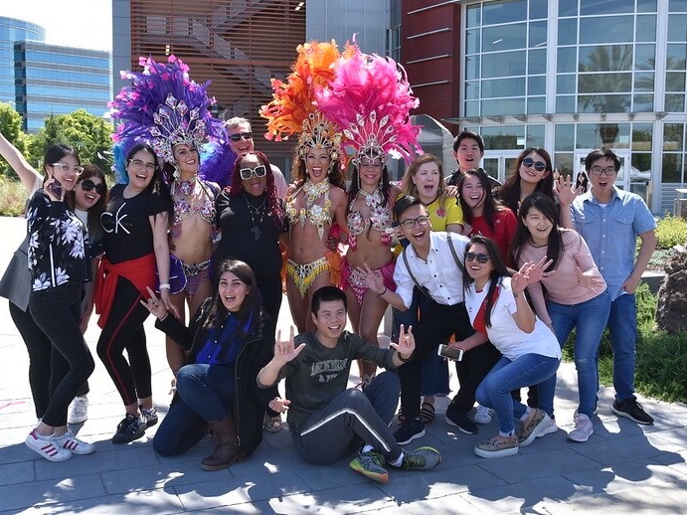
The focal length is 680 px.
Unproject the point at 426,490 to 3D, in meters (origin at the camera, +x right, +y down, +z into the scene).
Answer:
(0.45, 1.28, 3.74)

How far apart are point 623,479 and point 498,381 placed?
88 centimetres

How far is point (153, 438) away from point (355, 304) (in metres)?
1.67

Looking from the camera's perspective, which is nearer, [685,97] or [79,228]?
[79,228]

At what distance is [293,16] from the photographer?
22427mm

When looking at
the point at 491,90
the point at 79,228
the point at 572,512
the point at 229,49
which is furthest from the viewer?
the point at 491,90

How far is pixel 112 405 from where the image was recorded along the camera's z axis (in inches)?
203

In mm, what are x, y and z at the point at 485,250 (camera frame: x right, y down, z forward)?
(897, -47, 4310)

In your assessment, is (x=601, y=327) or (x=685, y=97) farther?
(x=685, y=97)

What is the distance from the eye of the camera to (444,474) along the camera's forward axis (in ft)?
13.0

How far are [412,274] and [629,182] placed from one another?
2206 centimetres

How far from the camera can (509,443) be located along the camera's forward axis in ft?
13.9

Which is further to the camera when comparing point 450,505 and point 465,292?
point 465,292

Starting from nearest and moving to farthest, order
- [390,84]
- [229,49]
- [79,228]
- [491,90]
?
[79,228] → [390,84] → [229,49] → [491,90]

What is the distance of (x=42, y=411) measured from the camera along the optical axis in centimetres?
451

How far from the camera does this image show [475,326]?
4458 mm

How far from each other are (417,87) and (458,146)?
23.3 metres

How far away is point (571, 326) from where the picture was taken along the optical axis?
4.69 m

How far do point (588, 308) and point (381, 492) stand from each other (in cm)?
189

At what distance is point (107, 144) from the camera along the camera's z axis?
61.8m

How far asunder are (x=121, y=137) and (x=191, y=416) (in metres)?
2.09

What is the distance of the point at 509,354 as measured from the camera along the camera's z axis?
14.3ft

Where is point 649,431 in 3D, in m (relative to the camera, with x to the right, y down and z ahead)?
(2.06, 1.17, 4.60)
